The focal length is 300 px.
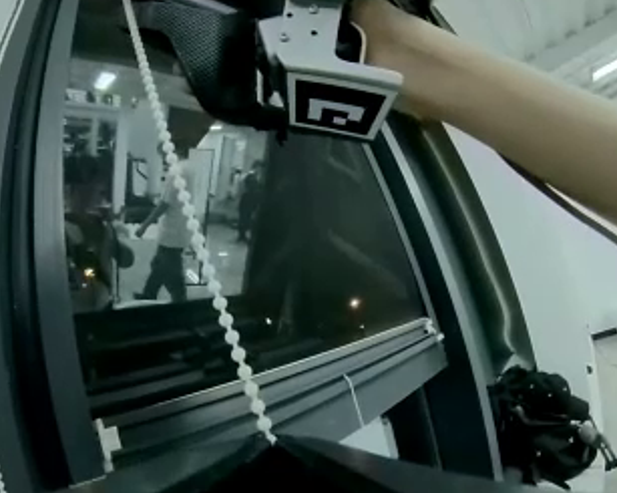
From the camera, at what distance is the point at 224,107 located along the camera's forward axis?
181mm

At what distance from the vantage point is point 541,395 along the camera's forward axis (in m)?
0.80

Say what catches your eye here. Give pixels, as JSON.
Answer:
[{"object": "bead chain", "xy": [212, 286]}]

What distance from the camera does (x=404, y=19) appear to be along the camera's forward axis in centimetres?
14.4

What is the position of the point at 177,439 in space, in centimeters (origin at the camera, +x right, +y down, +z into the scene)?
(-11.8, 17.8, 22.7)

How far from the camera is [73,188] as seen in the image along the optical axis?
0.26m

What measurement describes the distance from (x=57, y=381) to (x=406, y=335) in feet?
1.72

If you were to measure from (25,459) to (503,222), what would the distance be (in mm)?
1408

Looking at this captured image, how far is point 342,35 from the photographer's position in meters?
0.14

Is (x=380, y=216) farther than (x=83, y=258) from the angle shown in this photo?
Yes

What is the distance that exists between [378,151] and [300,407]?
57.0 cm

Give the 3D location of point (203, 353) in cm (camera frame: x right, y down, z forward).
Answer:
(-10.7, 10.9, 28.6)

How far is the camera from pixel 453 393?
23.11 inches

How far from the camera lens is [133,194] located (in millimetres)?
300

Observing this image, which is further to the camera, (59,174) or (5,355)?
(59,174)

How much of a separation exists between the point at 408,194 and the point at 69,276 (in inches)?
24.59

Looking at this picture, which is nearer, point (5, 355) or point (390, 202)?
point (5, 355)

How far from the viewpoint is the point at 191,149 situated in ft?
1.24
